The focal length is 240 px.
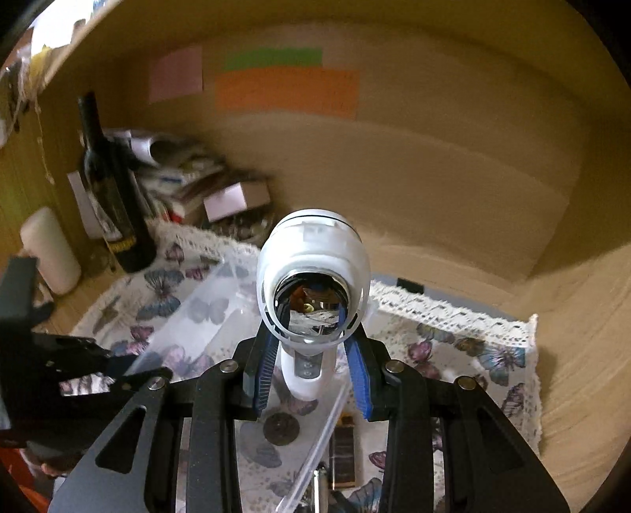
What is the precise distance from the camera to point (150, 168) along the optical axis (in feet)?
0.936

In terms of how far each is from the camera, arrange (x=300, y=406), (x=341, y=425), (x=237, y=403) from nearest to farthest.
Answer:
(x=237, y=403) → (x=341, y=425) → (x=300, y=406)

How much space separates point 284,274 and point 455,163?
0.870 ft

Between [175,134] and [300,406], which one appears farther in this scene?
[175,134]

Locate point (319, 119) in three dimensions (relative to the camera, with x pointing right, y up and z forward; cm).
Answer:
(1.3, 17.7, 26.6)

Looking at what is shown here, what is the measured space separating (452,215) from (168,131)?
19.18 inches

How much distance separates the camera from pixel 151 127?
354 millimetres

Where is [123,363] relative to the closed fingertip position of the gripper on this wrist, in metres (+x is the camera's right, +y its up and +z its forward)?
(-0.151, -0.045, 0.012)

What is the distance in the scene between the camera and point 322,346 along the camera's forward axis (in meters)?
0.095

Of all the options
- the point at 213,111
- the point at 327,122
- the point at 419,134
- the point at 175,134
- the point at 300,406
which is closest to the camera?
the point at 300,406

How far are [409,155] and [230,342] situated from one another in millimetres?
299

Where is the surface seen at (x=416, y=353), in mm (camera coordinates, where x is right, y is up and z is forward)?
(123, -105, 247)

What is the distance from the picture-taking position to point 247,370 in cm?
7.5

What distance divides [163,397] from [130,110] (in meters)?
0.571

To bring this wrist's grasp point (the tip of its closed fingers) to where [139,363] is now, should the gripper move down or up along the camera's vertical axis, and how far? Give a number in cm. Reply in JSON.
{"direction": "down", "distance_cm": 4.8}

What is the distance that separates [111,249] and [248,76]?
1.059 ft

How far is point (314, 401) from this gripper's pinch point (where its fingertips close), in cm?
12.6

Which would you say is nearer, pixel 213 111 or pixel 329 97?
pixel 329 97

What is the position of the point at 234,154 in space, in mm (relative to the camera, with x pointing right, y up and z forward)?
(-116, 168, 340)

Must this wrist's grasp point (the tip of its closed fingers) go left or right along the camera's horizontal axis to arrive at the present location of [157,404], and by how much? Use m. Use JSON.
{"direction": "left", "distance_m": 0.046}

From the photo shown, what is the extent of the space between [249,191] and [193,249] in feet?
0.383

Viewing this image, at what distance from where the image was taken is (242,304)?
0.291 meters

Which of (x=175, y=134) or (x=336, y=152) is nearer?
(x=336, y=152)

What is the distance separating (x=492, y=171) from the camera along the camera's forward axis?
0.712ft

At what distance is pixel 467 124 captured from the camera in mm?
199

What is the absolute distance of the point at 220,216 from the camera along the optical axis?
0.321m

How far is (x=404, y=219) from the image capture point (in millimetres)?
310
